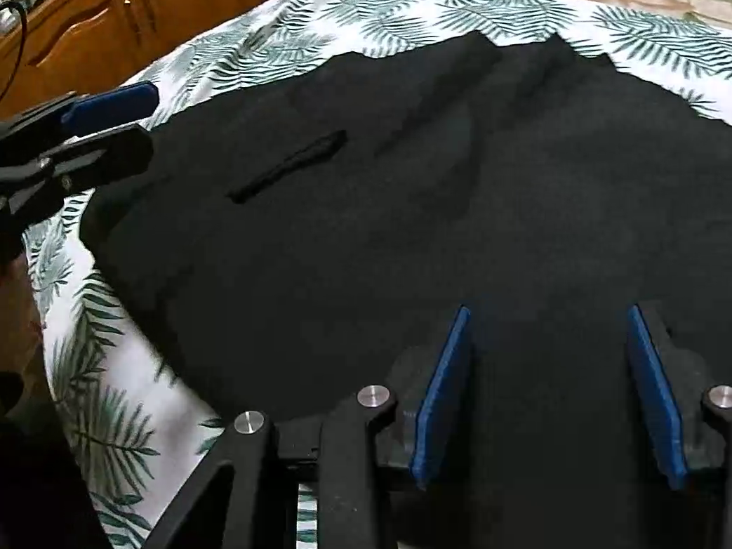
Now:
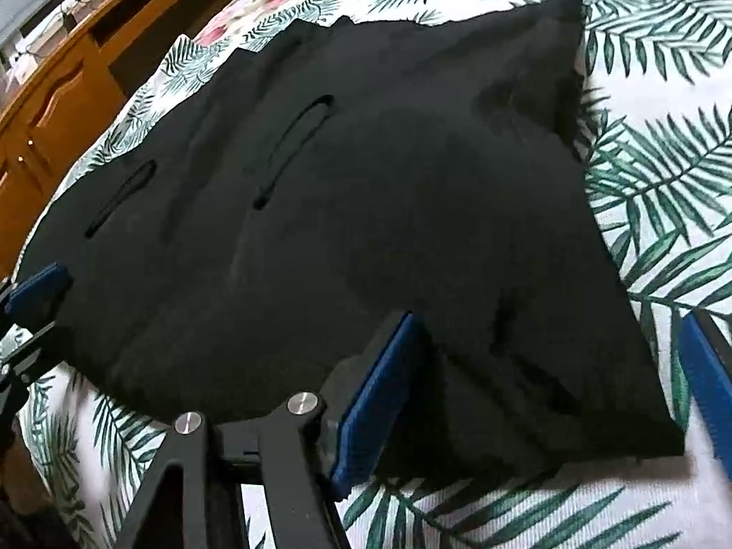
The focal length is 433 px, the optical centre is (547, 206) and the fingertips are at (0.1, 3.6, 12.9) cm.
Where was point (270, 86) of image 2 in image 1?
[530, 110]
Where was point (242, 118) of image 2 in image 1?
[492, 132]
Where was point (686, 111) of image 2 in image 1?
out of view
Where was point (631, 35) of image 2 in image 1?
out of view
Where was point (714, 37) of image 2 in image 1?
out of view
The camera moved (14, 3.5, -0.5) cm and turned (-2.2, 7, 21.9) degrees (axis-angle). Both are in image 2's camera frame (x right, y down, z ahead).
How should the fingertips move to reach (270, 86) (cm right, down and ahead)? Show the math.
Match in image 1: (530, 110)
Lens distortion: too large to triangulate
Estimated depth ≈ 25.3 cm
Right of the camera ≈ -19.7 cm
Down from the camera ≈ -8.6 cm
From the fingertips = (right, down, depth) − fingertips = (-19.7, -8.6, 25.3) − (0.1, 3.6, 12.9) = (-19.8, -12.2, 12.4) cm
Is that point where the fingertips would close? no
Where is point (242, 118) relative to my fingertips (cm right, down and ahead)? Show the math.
Match in image 1: (492, 132)
Lens distortion: too large to triangulate
Estimated depth ≈ 23.2 cm
Right of the camera ≈ -20.4 cm
Down from the camera ≈ -5.9 cm
From the fingertips = (right, down, depth) − fingertips = (-20.4, -5.9, 23.2) − (0.1, 3.6, 12.9) = (-20.5, -9.5, 10.3) cm
Is that point where the fingertips would close? no
